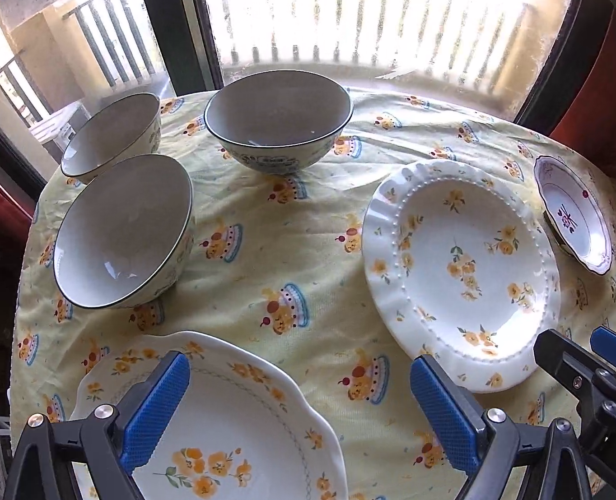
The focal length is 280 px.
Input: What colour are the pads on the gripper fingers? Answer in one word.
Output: Blue
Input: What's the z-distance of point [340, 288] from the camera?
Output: about 21.0 centimeters
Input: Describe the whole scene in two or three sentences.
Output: Three bowls and three decorated plates are spread out on a pale yellow cloth with a printed pattern. Bright light comes through the window behind them, and railings can be seen outside. Parts of a gripper show along the bottom and right edges.
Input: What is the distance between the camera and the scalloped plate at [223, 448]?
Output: about 15.3 centimeters
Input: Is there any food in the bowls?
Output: No, the bowls are empty.
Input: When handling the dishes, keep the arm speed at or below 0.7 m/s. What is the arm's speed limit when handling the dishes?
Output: 0.7 m/s
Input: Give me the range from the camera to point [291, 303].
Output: about 20.2 centimeters
